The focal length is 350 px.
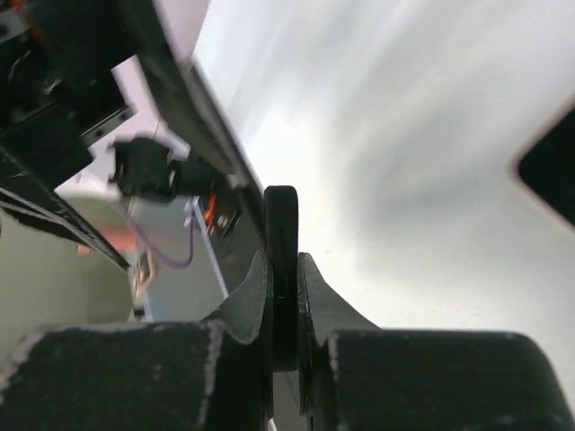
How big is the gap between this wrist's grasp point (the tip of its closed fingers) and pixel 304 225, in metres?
0.249

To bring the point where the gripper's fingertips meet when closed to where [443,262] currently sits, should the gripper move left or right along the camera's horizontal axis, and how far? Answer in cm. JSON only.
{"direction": "right", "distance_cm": 11.7}

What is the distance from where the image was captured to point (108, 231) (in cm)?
89.7

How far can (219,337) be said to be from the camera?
0.034 meters

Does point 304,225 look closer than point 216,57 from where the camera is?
Yes

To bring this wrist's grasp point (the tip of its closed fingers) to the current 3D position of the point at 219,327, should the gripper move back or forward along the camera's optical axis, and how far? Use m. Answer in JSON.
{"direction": "back", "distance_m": 0.115}

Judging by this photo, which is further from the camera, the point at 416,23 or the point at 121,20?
the point at 416,23

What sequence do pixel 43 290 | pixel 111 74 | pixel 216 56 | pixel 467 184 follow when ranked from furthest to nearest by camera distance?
pixel 43 290, pixel 216 56, pixel 467 184, pixel 111 74

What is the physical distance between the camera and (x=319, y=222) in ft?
1.238

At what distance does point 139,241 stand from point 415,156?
2.610 ft

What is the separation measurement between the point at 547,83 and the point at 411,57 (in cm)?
10.9

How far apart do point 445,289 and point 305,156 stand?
206 millimetres

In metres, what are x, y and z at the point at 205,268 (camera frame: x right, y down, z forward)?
(-0.145, 0.086, 0.591)

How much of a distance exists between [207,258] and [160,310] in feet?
0.892

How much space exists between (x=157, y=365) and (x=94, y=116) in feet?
0.795

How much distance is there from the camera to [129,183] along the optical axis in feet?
1.504

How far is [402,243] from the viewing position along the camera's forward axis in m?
0.295

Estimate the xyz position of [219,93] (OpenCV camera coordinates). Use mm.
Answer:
(-117, -202, 570)

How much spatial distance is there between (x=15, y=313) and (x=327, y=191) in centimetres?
232.7

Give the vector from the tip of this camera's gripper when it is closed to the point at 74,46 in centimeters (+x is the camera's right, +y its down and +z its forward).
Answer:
(-11.6, -10.9, 3.7)

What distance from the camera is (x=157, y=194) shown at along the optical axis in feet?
1.584

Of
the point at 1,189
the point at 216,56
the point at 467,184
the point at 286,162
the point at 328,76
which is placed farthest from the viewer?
the point at 216,56

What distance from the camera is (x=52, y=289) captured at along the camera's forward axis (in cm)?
205.8

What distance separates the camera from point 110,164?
1.501 ft

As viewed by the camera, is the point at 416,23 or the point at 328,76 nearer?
the point at 416,23

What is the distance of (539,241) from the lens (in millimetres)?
216

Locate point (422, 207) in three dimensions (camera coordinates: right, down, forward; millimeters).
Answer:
(105, -8, 281)
